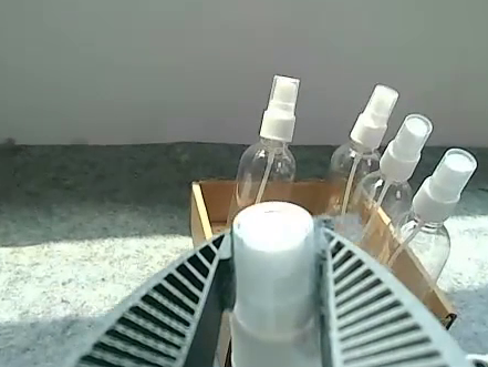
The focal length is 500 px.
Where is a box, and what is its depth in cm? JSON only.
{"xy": [209, 195], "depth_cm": 41.2}
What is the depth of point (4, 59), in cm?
42.9
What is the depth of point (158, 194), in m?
0.448
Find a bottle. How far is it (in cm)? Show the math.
Location: (267, 165)
Edge pixels: (246, 148), (293, 158)
Apparent size = sqrt((293 - 246)^2 + (158 - 148)^2) = 48 px
True size: about 3.4 cm
Depth = focal length * true size / apparent size = 500 * 3.4 / 48 = 35.4 cm
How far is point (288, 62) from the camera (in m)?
0.511
